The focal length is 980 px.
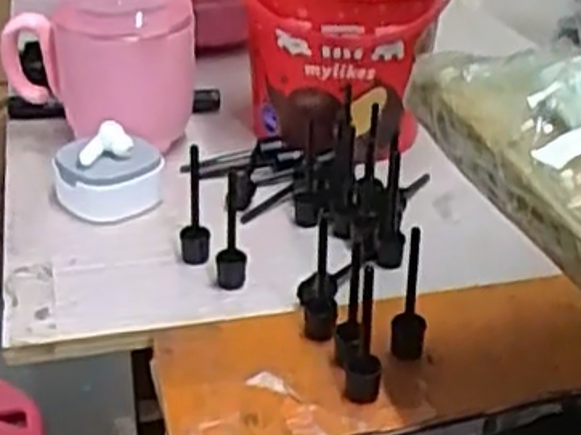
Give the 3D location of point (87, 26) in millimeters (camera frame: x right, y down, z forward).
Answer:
(-111, -104, 535)

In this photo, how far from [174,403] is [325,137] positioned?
20.3 centimetres

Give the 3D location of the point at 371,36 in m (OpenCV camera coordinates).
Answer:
(0.045, -0.101, 0.537)

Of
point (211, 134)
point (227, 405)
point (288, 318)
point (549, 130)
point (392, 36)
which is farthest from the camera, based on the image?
point (211, 134)

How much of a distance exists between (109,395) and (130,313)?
100.6cm

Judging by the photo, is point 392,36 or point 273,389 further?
point 392,36

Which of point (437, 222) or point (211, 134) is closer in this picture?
point (437, 222)

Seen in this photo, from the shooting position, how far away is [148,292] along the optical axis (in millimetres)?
475

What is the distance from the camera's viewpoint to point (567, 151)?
0.305m

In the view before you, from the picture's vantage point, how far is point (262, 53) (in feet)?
1.825

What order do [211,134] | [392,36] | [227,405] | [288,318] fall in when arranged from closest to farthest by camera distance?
[227,405] → [288,318] → [392,36] → [211,134]

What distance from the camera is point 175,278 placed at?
0.488m

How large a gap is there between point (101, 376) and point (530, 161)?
1180 millimetres

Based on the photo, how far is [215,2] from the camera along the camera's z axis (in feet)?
2.222

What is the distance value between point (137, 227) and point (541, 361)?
8.77 inches

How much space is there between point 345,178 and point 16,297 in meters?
0.191

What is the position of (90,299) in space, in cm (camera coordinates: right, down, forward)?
(-9.4, 3.8, 46.8)

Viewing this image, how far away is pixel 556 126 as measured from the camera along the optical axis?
0.315 metres

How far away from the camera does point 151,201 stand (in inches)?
21.08

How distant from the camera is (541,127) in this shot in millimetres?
317

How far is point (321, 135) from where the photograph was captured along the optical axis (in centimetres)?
55.6
